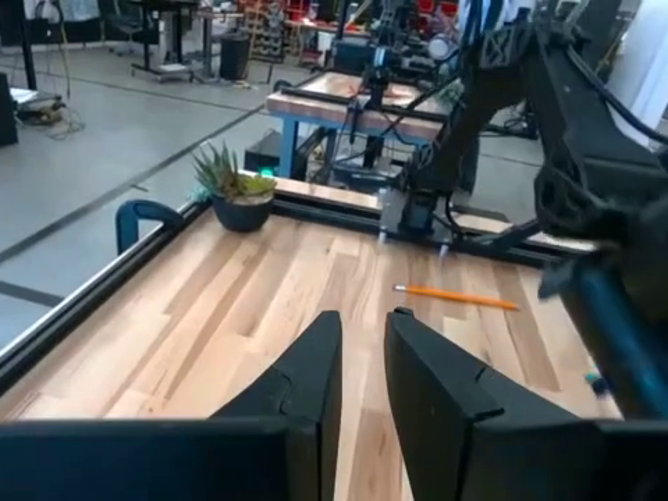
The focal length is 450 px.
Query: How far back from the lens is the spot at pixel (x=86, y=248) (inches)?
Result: 86.6 in
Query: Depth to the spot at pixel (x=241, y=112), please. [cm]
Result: 486.2 cm
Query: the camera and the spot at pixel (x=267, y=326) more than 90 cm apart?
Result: no
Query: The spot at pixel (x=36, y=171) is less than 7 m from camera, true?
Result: yes
